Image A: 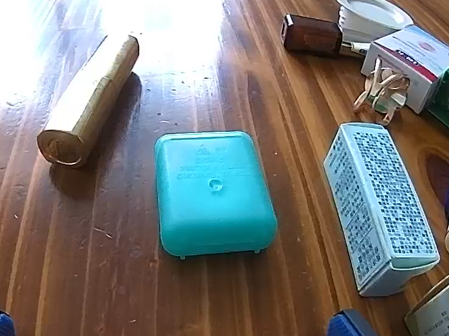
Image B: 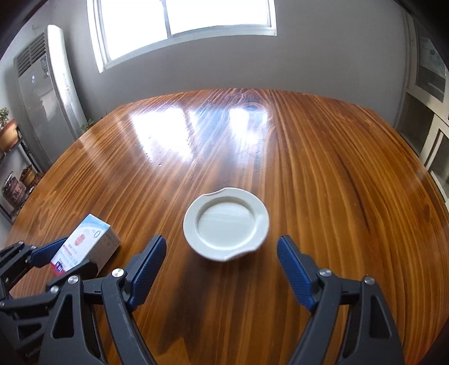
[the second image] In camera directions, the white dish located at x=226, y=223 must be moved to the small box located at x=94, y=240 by 11.3 centimetres left, 1.8 centimetres down and 1.0 centimetres back.
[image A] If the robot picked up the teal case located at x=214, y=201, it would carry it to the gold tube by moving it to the left in the frame.
